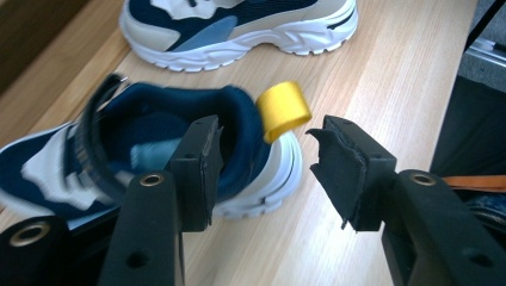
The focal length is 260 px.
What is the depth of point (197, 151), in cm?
8.1
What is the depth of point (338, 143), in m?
0.095
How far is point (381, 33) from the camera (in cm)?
26.7
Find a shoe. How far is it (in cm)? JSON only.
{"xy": [189, 35], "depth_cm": 21.8}
